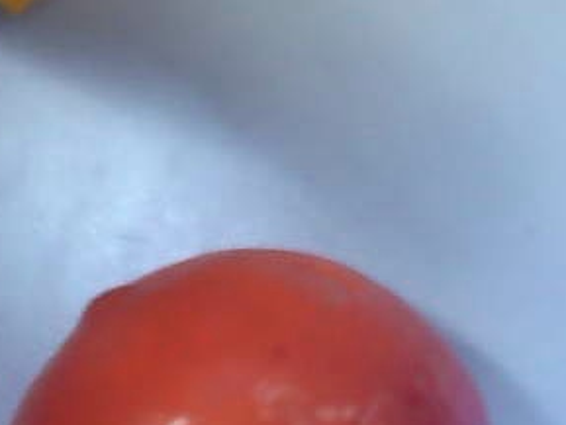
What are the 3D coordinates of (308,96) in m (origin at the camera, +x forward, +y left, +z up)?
(0.200, -0.006, 0.026)

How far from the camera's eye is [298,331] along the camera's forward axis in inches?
4.91

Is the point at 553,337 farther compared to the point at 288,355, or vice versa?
the point at 553,337

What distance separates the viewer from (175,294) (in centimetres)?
13.1

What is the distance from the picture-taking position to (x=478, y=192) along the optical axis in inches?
7.57

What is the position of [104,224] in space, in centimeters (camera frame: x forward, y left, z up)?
(20.1, 3.8, -0.2)

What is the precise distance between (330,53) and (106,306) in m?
0.089

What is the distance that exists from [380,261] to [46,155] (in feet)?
0.252

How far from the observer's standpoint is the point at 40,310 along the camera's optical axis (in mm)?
200

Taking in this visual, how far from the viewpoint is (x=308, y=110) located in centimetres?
20.0

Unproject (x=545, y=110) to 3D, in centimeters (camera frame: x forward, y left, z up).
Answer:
(19.3, -5.9, 2.3)

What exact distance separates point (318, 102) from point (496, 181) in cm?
4.4

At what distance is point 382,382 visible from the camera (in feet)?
0.409

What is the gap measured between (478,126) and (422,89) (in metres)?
0.015

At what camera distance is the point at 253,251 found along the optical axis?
0.521ft

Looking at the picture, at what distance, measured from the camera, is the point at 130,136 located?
20.4 centimetres

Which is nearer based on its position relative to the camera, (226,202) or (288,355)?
(288,355)

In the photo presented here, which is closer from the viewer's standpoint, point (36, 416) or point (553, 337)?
point (36, 416)

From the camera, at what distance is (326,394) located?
4.71 inches
